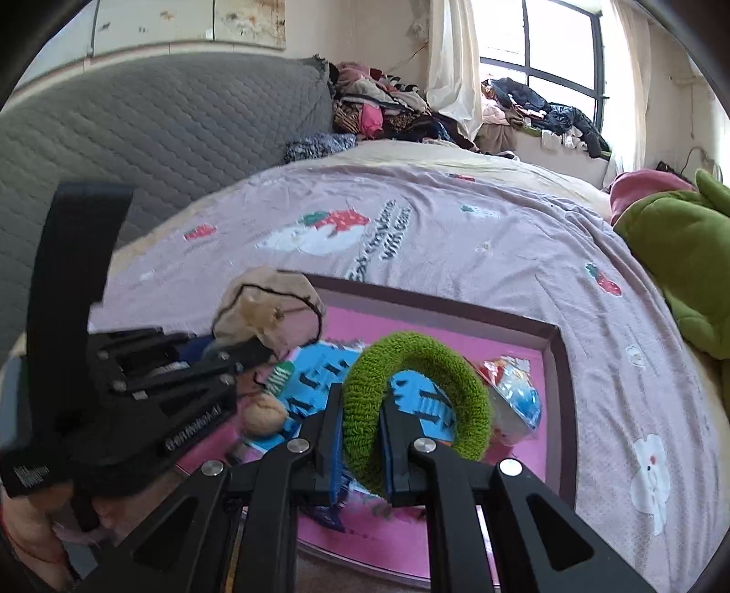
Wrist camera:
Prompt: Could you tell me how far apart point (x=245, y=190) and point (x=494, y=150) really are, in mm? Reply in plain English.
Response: Point (x=494, y=150) lies at a distance from point (x=245, y=190) of about 2160 millimeters.

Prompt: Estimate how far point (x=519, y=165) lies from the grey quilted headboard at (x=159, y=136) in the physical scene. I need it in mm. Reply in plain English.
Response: The estimated distance from point (x=519, y=165) to the grey quilted headboard at (x=159, y=136) is 1366 millimeters.

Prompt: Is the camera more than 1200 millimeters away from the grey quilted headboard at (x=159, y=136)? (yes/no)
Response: no

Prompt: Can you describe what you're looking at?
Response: Black gripper jaws are in front of a fuzzy green ring, with a pink-bottomed tray of assorted items on a bed, a second black gripper on the left, and piles of clothes near a bright window.

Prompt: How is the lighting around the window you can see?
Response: The window is very bright and washed out by daylight.

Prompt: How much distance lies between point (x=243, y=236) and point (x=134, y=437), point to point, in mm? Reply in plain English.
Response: The straight-line distance between point (x=243, y=236) and point (x=134, y=437) is 418 millimeters.

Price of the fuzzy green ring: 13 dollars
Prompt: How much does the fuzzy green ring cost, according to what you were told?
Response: It costs 13 dollars.

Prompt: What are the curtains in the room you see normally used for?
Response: They are used to block light and give privacy at a window.

